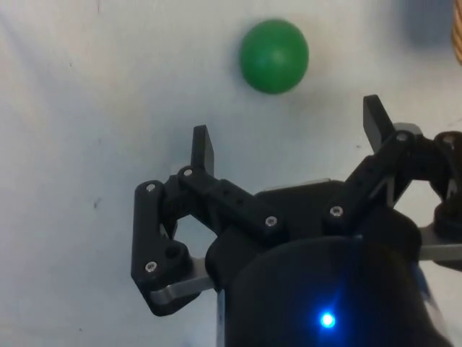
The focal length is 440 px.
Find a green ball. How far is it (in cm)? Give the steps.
Position in the image: (275, 53)
Edges: (274, 19), (274, 93)
Size in pixels = 93 - 19 = 74 px
Physical size ~ 4.3 cm
Depth = focal length * physical size / size in pixels = 440 * 4.3 / 74 = 25.6 cm
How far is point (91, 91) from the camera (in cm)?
31.3
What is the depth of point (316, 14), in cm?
27.9
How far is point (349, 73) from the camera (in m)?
0.306
